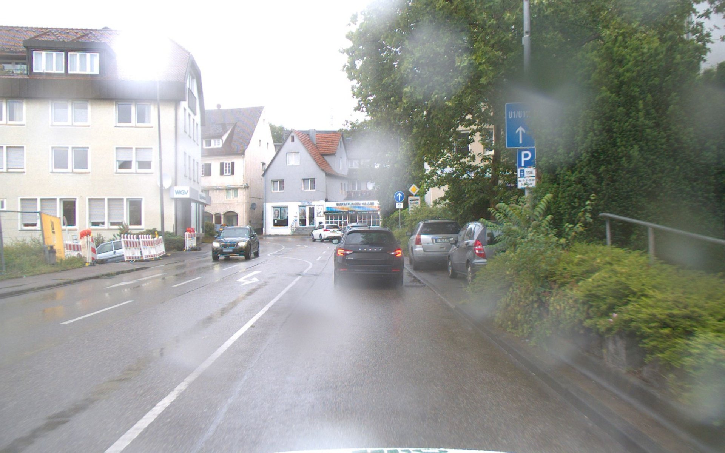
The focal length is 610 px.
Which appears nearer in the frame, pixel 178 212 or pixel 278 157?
pixel 178 212

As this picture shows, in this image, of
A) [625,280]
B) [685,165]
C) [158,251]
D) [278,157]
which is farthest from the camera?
[278,157]

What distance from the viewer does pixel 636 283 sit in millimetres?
5319

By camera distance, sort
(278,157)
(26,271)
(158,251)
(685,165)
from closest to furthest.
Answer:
1. (685,165)
2. (26,271)
3. (158,251)
4. (278,157)

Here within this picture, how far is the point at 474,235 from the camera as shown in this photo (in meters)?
12.9

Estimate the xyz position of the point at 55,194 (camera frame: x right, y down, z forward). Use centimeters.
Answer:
(-1913, -167, 3731)

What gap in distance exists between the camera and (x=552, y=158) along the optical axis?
1027cm

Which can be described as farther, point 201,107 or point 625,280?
point 201,107

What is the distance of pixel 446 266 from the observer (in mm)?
21812

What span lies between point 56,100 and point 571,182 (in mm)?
35854

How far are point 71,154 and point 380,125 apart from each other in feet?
85.1

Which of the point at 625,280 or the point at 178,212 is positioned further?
the point at 178,212

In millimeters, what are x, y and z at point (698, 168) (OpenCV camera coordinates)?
(4913, -773, 9065)

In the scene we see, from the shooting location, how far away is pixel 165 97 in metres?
37.9

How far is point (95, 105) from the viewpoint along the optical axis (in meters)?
37.7

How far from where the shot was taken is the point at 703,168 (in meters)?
9.08

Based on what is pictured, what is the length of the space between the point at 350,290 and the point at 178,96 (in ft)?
91.8

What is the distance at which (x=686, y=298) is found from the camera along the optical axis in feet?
16.3

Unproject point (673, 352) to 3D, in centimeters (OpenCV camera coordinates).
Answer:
(234, 95, 467)

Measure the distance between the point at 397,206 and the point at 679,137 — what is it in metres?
26.3

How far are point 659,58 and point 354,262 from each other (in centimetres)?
766

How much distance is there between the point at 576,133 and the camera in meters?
9.79

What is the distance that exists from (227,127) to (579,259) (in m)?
72.8
